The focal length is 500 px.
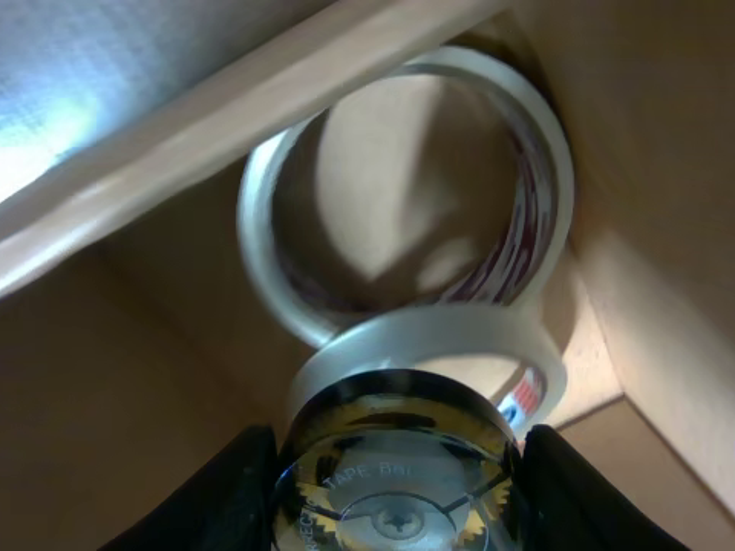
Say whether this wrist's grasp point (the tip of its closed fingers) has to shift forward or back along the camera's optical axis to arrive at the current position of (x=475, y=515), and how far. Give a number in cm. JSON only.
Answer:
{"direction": "back", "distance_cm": 2.0}

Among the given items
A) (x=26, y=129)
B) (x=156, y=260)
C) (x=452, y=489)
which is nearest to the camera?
(x=452, y=489)

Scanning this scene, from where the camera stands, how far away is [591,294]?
0.597ft

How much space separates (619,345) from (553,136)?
9.0cm

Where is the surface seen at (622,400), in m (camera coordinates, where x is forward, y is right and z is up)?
(0.201, 0.107, -0.052)

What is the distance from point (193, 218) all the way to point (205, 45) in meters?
0.048

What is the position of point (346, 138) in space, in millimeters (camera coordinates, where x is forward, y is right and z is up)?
(145, -6, 40)

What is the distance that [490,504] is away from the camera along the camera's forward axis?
7.5cm

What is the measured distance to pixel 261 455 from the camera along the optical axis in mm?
74

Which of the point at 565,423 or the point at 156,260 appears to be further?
the point at 565,423

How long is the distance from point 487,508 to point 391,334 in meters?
0.076

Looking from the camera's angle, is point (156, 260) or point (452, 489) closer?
point (452, 489)

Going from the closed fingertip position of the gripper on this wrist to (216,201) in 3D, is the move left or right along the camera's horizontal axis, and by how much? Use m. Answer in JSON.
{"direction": "left", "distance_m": 0.048}

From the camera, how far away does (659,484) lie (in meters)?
0.169

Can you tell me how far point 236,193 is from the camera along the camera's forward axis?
148 millimetres

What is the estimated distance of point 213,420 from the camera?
161 millimetres

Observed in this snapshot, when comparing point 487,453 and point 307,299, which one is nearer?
point 487,453

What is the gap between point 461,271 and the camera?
0.173 metres

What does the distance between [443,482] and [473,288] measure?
102mm

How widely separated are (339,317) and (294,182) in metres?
0.044

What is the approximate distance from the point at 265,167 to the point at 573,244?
0.362 feet

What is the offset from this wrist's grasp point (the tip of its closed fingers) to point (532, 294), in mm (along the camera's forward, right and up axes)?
(56, 47, 28)

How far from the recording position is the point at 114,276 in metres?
0.152

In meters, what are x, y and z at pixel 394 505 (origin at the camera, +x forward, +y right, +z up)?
(0.074, 0.004, -0.035)

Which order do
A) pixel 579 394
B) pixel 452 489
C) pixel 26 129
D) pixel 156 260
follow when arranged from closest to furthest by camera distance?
1. pixel 452 489
2. pixel 26 129
3. pixel 156 260
4. pixel 579 394

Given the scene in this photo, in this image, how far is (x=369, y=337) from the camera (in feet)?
0.492

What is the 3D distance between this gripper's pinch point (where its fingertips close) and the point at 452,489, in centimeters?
2.3
